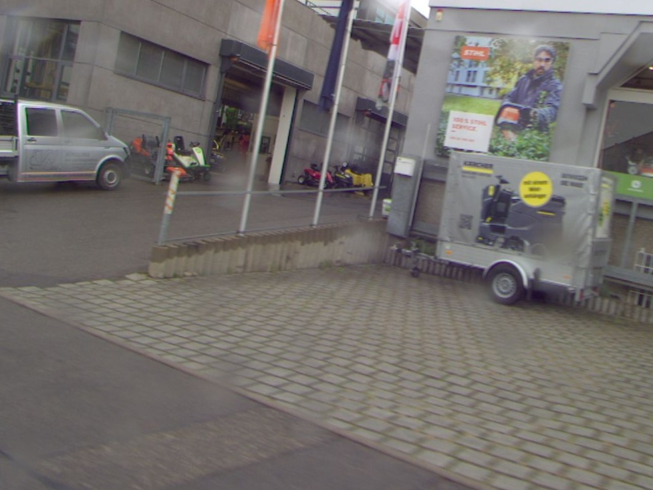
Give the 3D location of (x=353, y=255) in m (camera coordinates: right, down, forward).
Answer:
(0.57, 0.18, 13.07)

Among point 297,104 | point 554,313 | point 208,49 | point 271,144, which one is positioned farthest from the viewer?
point 271,144

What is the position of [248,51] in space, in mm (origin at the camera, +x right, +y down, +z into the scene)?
(-2702, -6515, 23110)

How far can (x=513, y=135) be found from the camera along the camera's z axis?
512 inches

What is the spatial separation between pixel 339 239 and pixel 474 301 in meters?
2.93

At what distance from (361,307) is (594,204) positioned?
164 inches

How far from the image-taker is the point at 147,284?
8.77 meters

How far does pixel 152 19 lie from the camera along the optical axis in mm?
20541

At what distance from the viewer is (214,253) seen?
9772mm

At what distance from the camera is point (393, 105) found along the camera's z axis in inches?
523

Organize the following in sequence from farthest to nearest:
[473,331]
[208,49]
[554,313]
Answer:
[208,49] > [554,313] > [473,331]

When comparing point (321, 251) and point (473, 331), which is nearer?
point (473, 331)

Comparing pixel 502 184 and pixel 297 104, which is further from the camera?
pixel 297 104

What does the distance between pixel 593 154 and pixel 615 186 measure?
1.54 metres

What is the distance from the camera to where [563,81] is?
40.9 feet

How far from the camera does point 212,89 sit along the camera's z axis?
23130 millimetres

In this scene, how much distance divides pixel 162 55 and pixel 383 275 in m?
12.6

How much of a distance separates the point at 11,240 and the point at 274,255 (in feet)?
12.7

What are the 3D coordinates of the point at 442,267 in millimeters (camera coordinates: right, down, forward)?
(2386, 441, 13343)

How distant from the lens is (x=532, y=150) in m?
12.8

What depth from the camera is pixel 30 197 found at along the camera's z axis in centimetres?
1460

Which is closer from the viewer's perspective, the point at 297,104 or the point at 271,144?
the point at 297,104

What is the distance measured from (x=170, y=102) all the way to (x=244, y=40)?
13.2ft
